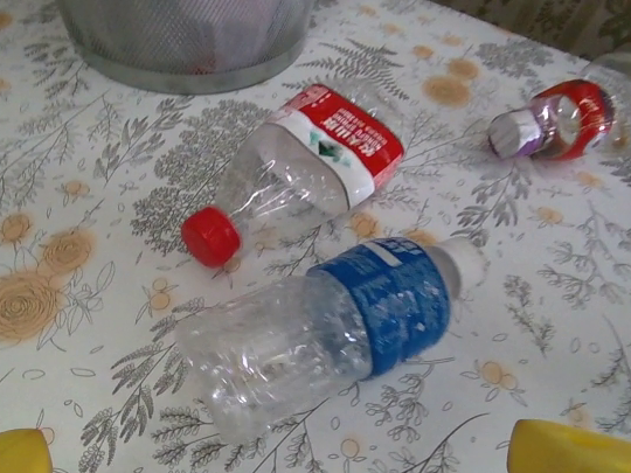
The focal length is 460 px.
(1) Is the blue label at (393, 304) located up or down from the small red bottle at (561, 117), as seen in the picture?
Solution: down
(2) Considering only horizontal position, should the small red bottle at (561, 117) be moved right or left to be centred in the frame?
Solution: left
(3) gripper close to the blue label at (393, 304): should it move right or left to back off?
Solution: left
